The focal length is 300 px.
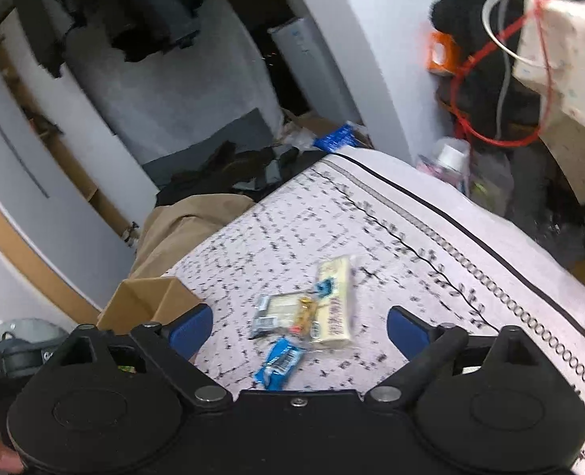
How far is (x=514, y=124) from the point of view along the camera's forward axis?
1.714 feet

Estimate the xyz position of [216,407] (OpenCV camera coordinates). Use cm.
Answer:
(-1.6, 3.4, 5.2)

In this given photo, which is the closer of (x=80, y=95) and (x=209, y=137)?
(x=80, y=95)

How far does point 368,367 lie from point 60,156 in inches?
79.23

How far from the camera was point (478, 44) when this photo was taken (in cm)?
45.6

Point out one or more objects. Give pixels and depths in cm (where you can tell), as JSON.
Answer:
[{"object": "clear pack", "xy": [281, 312]}, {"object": "cream pack", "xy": [335, 304], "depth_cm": 32.3}, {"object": "blue packet", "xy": [279, 360], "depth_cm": 31.7}]

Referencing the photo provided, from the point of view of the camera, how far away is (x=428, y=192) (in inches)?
15.28

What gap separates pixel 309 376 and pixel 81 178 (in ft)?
6.332

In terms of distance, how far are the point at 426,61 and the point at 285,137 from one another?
1.309 meters

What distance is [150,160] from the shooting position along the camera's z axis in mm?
1842

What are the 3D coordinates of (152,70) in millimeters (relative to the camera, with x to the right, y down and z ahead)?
(-914, -1075, 1546)

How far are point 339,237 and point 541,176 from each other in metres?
0.613

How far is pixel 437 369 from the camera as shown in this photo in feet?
0.210

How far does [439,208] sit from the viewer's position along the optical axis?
0.358 metres

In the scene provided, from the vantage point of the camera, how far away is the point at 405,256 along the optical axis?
0.353m

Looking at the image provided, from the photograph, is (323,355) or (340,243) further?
(340,243)

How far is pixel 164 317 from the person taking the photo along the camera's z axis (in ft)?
1.206

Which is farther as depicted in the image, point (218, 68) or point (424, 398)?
point (218, 68)
